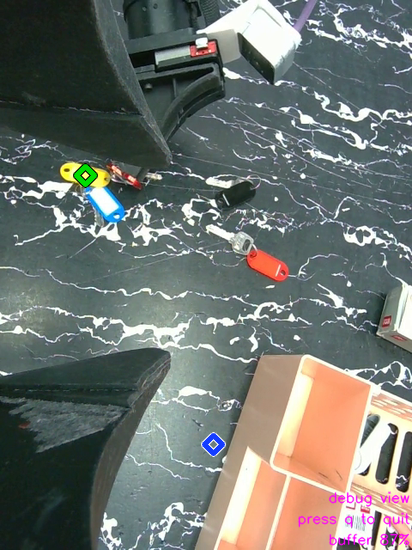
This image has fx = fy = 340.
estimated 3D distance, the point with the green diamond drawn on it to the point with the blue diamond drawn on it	28.6 centimetres
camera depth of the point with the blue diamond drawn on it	31.0 centimetres
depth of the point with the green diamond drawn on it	33.5 centimetres
